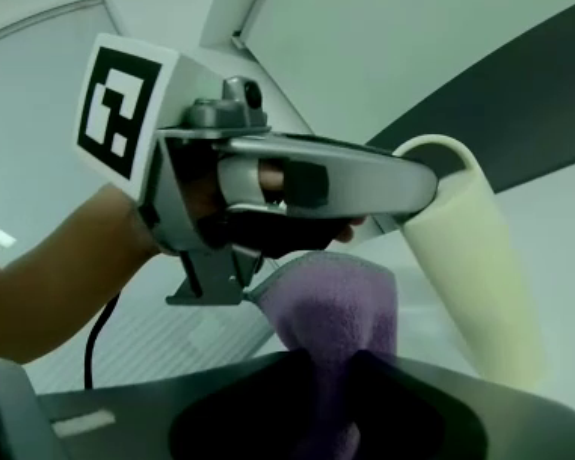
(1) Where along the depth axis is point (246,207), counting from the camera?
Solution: ~117 mm.
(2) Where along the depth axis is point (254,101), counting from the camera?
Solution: ~130 mm.
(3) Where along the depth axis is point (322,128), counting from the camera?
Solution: ~817 mm.
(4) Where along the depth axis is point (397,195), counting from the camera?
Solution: ~97 mm.
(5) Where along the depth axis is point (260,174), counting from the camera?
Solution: ~107 mm.
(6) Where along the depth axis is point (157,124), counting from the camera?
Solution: ~88 mm.
